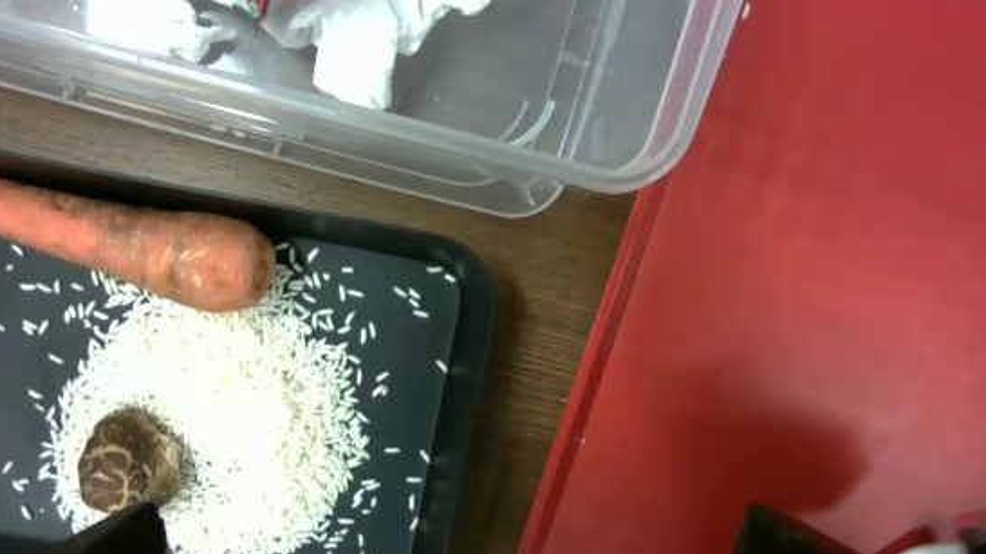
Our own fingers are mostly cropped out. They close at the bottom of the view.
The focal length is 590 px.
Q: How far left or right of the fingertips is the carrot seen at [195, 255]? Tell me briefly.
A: Around 9 cm left.
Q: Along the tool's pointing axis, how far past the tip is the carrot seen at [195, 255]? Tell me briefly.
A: 12 cm along the approach axis.
